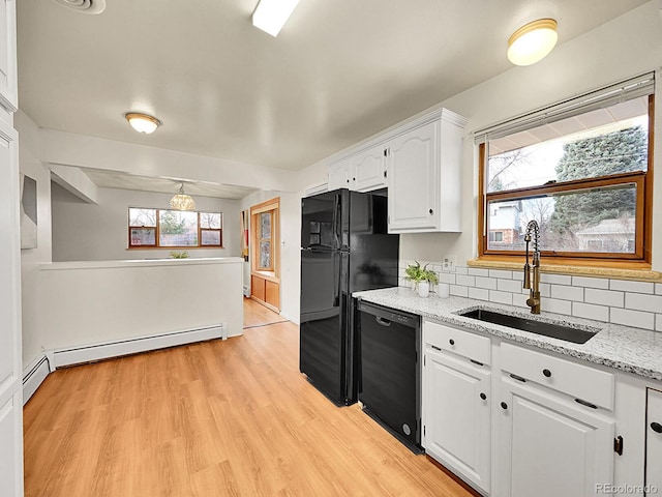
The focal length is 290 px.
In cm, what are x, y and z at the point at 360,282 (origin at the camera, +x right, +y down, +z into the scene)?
(25, 28, 243)

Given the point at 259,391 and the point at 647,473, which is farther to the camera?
the point at 259,391

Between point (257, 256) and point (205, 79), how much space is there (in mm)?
4754

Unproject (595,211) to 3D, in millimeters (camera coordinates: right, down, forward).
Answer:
(1507, -209, 1635)

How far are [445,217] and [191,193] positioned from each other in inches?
226

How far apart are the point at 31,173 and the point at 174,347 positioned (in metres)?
2.35

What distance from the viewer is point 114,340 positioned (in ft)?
11.0

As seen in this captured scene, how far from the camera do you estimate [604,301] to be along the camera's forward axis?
152cm

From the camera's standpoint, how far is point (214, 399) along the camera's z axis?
8.13ft

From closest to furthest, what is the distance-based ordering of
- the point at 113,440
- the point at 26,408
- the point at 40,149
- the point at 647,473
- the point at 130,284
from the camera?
the point at 647,473 → the point at 113,440 → the point at 26,408 → the point at 40,149 → the point at 130,284

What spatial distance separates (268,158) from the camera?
3.95 m

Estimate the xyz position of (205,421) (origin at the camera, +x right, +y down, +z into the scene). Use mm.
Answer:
(-948, 1307, 2164)

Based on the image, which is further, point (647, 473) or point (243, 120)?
point (243, 120)

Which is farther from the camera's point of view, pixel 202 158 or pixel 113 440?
pixel 202 158

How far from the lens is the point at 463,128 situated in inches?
85.6

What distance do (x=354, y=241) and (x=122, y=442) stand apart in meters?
2.15

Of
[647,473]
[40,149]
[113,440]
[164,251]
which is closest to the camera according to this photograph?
[647,473]

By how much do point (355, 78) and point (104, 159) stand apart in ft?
9.52

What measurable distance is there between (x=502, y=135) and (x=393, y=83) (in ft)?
2.80

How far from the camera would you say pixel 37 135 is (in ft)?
9.18

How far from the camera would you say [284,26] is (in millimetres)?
1574

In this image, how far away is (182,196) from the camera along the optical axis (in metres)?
4.88

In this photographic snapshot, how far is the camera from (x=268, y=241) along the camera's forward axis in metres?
6.00
